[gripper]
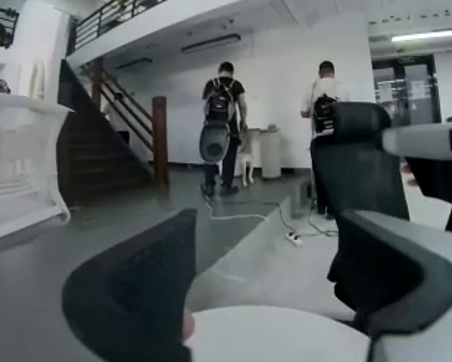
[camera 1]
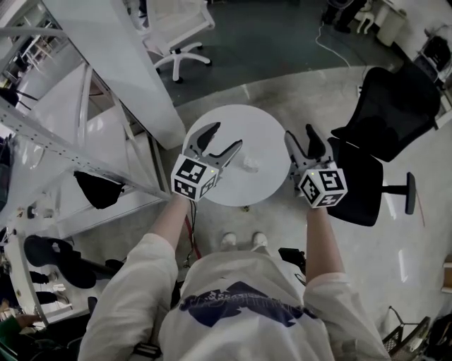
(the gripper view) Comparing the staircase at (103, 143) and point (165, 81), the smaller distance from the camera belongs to the staircase at (103, 143).
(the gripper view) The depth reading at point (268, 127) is 11.4ft.
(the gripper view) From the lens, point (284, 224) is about 7.8ft away.
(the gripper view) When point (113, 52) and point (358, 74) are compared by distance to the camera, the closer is point (358, 74).
